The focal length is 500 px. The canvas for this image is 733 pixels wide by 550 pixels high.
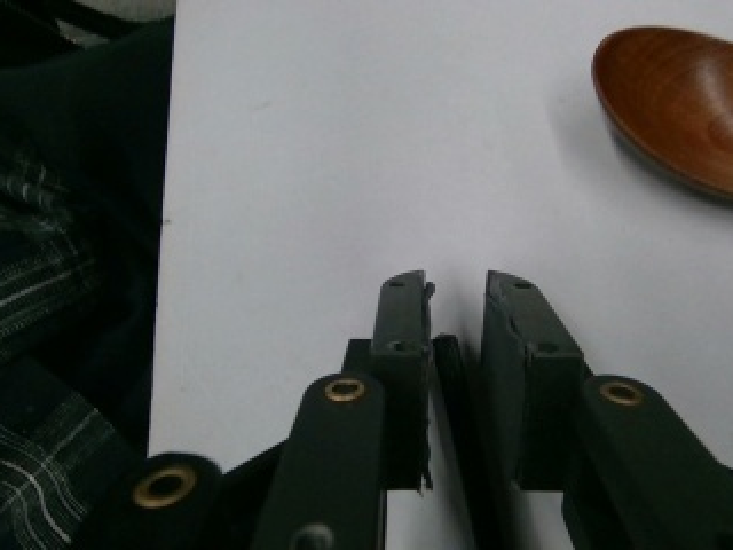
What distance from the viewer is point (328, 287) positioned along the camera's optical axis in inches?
4.85

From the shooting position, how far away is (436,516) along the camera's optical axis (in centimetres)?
9.8

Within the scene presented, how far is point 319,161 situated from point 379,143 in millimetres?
17

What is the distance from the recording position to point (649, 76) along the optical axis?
4.47 inches

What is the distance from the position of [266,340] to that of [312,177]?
4.6cm

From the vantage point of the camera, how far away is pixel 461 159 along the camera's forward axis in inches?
5.16

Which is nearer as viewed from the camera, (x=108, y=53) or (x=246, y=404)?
(x=246, y=404)

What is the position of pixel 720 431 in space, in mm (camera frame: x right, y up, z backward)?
(70, -31, -93)

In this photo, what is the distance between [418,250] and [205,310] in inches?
2.16

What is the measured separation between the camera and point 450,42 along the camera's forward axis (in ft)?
0.487

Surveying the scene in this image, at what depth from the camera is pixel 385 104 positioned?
5.65 inches

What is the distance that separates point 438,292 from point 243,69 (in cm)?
9.8

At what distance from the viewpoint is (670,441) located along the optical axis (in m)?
0.052

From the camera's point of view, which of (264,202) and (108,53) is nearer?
(264,202)

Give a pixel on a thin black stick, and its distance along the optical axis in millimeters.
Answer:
[452,383], 93 millimeters

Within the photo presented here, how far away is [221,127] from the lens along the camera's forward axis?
15.2 cm

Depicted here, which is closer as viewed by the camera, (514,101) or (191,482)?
(191,482)

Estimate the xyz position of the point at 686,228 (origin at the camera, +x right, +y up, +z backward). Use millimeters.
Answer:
(75, 11, -111)

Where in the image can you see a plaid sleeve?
(24, 333)
